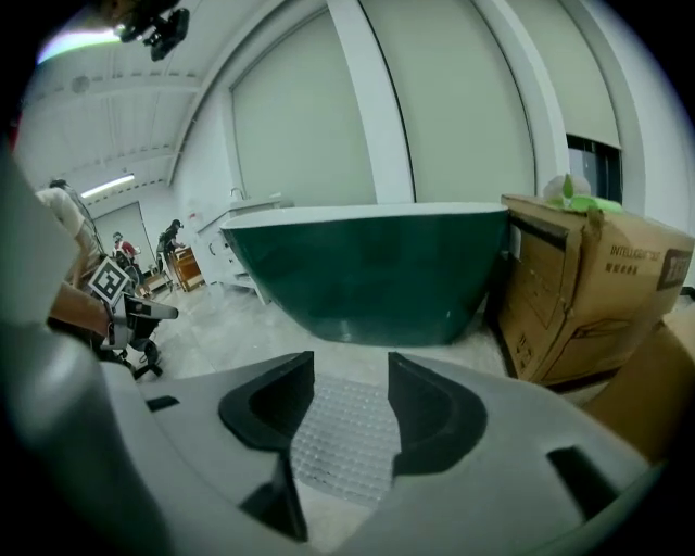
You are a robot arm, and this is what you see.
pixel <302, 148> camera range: 109.3 centimetres.
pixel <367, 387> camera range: 50.3 centimetres.
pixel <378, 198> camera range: 92.4 centimetres.
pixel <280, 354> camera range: 72.7 centimetres.
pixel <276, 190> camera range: 140.1 centimetres.
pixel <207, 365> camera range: 68.6 centimetres.
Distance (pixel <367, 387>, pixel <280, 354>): 45.7 centimetres.
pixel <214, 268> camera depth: 147.4 centimetres.
